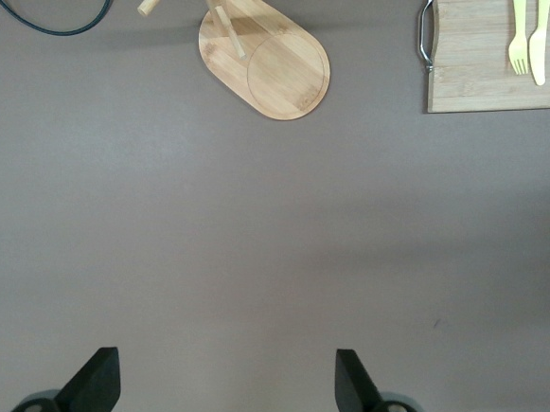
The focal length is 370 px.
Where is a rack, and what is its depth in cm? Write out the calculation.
Position in the image: (266, 61)
Edges: (233, 91), (288, 18)
Apparent span = sqrt((288 - 233)**2 + (91 - 18)**2) = 91 px
Real span ~ 13.7 cm
Distance from the camera = focal length * real span / apparent span = 370 * 13.7 / 91 = 55.7 cm
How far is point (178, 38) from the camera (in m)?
0.571
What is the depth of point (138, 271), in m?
0.637
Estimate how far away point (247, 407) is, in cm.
67.8
